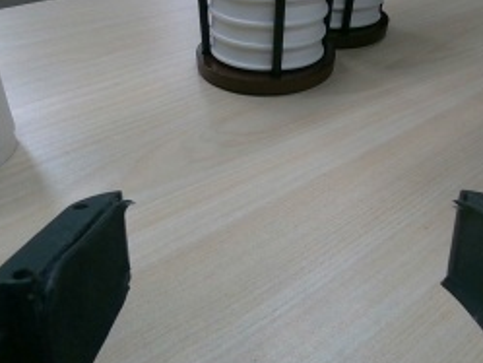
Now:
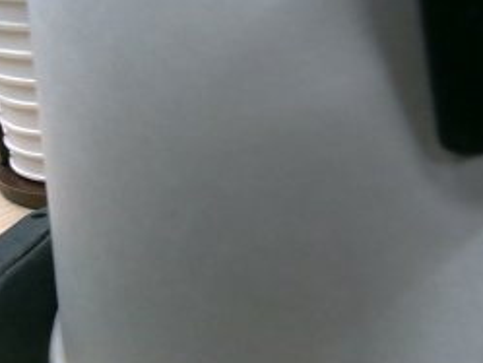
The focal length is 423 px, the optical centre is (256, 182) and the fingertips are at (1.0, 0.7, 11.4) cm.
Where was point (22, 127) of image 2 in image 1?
[237, 18]
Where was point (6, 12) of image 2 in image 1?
out of view
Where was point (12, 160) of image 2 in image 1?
[214, 49]
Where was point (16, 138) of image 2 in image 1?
[227, 29]
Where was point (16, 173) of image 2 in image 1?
[218, 61]
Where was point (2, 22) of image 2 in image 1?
out of view
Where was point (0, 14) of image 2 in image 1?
out of view
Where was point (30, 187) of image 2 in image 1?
[229, 71]
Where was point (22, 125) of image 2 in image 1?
[237, 16]
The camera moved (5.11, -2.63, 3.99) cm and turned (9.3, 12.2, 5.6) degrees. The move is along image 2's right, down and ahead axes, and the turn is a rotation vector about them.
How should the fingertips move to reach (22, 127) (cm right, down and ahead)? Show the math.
In image 1: (237, 18)
Lens distortion: small
With the camera's turn undone = (237, 18) rotated by (-9.3, -12.2, -5.6) degrees = (135, 96)
Disparity in x = 135 - 22 = 113 px
Pixels from centre = 135 - 256 = -121 px
Depth = (focal length · move right - pixels from centre · move ahead) / disparity = (423 · 5.11 - (-121) · 3.99) / 113 = (2161.53 - (-482.79)) / 113 = 2644.32 / 113 = 23.4 cm
Right of the camera ≈ -13.1 cm
Down from the camera ≈ -3.1 cm
Offset = (right, down, depth) - fingertips = (-13.1, -3.1, 23.4) - (1.0, 0.7, 11.4) = (-14.1, -3.8, 12.0) cm
Between the fingers? no
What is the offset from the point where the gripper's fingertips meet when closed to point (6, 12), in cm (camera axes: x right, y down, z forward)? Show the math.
In image 1: out of view, so can't triangulate
Estimated depth ≈ 21.0 cm
Right of the camera ≈ -12.5 cm
Down from the camera ≈ -8.6 cm
Offset = (right, down, depth) - fingertips = (-12.5, -8.6, 21.0) - (1.0, 0.7, 11.4) = (-13.5, -9.3, 9.6) cm
Between the fingers? no
